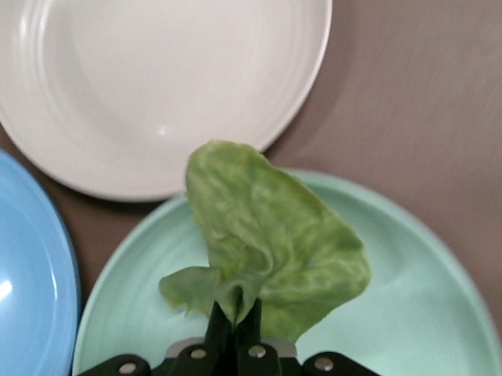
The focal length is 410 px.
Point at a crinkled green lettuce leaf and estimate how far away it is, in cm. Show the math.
Position in the image: (281, 250)
Opposite edges: (195, 221), (368, 279)
Span in the image = √((368 − 195)² + (279 − 221)²) = 182 px
True span ≈ 6.9 cm
Depth = focal length × true span / span in the image = 410 × 6.9 / 182 = 15.5 cm
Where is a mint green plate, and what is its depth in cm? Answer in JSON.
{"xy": [419, 328], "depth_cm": 19.7}
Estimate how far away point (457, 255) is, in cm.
20.8
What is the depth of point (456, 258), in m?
0.208
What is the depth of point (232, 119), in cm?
22.6
